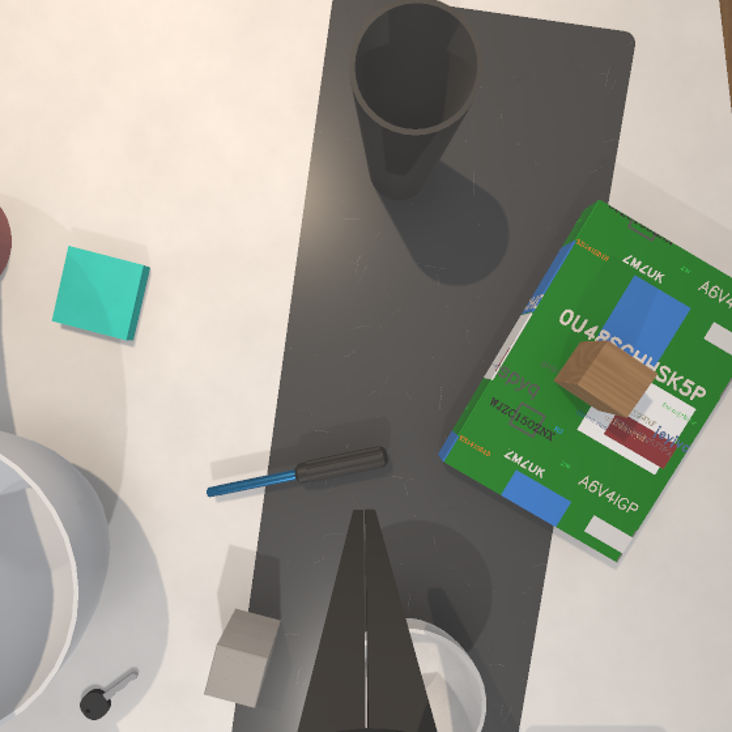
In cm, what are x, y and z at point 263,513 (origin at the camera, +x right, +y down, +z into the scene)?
(-8.5, 12.2, 29.8)

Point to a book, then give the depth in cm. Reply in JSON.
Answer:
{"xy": [574, 439], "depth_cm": 27.4}

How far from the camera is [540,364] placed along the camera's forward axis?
27.2cm

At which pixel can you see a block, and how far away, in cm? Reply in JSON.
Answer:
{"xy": [605, 377], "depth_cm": 24.1}

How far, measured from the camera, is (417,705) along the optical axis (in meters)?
0.083

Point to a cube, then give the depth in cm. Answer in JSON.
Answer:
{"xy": [242, 658], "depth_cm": 26.3}

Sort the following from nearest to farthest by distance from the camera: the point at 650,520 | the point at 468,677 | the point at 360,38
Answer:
the point at 360,38 < the point at 468,677 < the point at 650,520

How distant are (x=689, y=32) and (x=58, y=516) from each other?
565 mm

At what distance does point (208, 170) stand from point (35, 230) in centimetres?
14.9

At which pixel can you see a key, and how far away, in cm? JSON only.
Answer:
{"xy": [101, 698], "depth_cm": 30.2}

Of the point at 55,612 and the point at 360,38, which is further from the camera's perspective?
the point at 55,612

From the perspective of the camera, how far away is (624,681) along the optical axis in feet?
0.988

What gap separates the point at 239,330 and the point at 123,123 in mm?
188

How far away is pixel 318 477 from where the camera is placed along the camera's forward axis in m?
0.280

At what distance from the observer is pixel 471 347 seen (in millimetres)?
292

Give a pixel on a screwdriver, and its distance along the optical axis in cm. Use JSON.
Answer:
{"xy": [313, 471], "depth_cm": 27.9}

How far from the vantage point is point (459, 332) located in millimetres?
291

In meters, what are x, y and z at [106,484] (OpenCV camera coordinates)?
(-0.215, 0.098, 0.299)

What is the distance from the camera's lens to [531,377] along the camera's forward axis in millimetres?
273

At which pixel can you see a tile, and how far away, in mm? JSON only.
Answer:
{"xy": [101, 293], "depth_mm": 285}

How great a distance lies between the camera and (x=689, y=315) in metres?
0.270

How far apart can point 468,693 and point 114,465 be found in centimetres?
33.3
